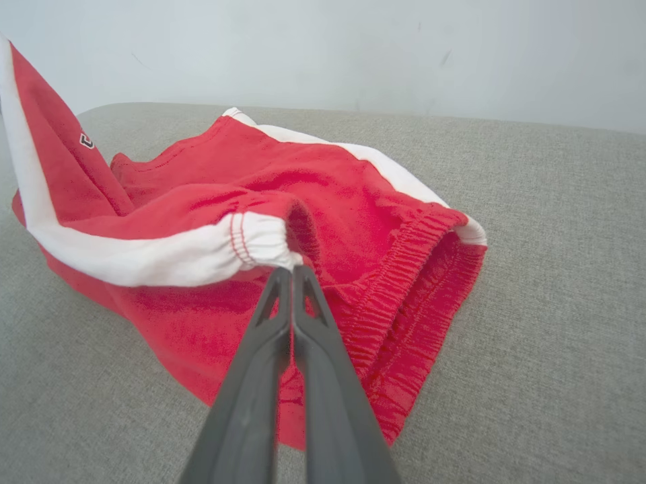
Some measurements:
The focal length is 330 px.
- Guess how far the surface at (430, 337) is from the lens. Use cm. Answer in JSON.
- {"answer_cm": 15.2}
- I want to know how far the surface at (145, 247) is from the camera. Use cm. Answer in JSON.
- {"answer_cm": 12.5}
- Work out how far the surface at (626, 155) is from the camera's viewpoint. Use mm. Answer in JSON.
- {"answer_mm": 238}
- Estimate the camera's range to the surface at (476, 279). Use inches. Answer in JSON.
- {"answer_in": 7.0}
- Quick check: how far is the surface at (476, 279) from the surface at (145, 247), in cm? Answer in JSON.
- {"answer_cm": 16.1}
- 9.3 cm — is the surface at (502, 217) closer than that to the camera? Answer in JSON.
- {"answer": false}
